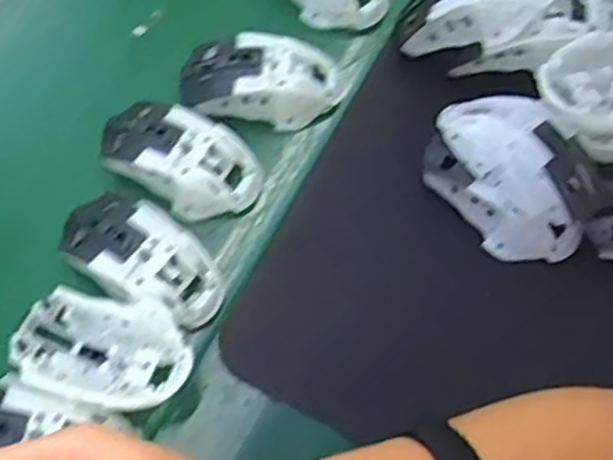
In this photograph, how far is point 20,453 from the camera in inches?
11.31

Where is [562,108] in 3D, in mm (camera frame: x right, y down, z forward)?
(164, -77, 509)

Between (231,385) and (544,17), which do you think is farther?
(544,17)

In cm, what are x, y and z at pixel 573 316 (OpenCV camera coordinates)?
(18.0, 5.9, 52.7)

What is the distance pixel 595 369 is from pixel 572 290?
6.3 cm

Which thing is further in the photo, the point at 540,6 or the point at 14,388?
the point at 540,6

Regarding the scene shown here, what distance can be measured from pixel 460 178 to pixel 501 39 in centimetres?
10.1

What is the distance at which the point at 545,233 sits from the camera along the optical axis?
0.506 m

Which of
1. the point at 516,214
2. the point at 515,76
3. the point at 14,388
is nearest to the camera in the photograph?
the point at 14,388

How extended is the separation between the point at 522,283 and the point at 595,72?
147mm

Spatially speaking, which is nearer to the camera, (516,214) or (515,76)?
(516,214)

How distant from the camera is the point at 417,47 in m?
0.567

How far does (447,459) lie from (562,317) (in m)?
0.211

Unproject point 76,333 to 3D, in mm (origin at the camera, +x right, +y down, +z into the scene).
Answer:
(-146, 66, 483)

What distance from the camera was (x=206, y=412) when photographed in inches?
18.88

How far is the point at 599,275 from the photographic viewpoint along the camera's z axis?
523mm

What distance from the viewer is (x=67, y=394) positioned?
451 mm

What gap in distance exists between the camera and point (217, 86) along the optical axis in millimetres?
553

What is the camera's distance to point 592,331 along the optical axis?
52.7cm

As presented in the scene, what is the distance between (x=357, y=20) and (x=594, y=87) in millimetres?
182

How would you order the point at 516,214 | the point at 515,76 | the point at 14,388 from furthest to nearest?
the point at 515,76
the point at 516,214
the point at 14,388

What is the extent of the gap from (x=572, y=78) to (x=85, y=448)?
1.307ft

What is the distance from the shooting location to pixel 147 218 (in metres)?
0.500
